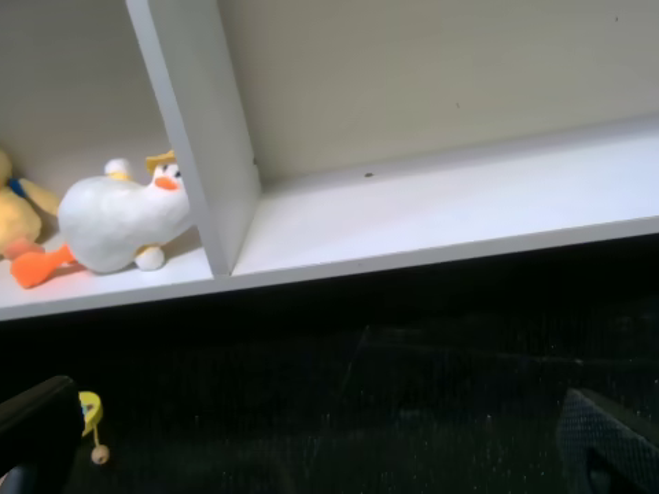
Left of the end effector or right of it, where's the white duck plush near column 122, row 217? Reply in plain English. The white duck plush near column 122, row 217? left.
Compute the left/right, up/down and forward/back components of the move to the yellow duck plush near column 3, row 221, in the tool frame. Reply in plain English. Go 28.8 cm left, 10.2 cm down and 31.7 cm forward.
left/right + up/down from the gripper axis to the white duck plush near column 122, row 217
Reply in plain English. To center the white duck plush near column 122, row 217 on the tool axis, the gripper moves 13.5 cm left and 6.2 cm down.
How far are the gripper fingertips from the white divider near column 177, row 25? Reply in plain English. Looks like 27.7 cm.
